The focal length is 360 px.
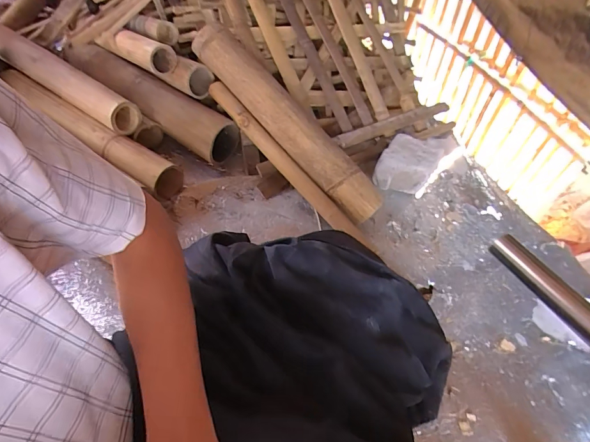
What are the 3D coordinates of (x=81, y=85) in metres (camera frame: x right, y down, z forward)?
(-0.444, -0.281, 0.754)

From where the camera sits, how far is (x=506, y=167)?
183.9 cm

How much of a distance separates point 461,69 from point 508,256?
1.825 metres

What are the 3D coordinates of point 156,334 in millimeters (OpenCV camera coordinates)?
(-137, 112, 358)

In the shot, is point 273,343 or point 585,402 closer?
point 273,343

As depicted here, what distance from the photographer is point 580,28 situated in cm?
103.9

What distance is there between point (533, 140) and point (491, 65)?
1.330 feet

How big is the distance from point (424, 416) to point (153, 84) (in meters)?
0.846

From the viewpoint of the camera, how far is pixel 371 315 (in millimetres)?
490

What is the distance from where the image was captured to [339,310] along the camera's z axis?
0.479 meters

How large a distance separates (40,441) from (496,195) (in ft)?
3.054

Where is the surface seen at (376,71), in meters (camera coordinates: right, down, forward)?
(0.220, -0.406, 0.983)

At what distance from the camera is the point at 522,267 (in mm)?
402

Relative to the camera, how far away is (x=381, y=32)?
3.318ft

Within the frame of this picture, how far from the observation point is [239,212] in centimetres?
74.7

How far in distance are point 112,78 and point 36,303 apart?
2.491 feet

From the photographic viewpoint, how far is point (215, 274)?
1.599 feet

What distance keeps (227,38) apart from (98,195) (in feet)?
1.889

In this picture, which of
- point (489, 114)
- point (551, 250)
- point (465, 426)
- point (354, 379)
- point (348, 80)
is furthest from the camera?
point (489, 114)

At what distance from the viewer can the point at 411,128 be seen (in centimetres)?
95.9

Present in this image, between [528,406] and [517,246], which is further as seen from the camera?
[528,406]

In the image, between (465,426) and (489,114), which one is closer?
(465,426)

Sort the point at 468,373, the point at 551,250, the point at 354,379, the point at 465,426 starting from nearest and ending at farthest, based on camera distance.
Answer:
the point at 354,379 < the point at 465,426 < the point at 468,373 < the point at 551,250
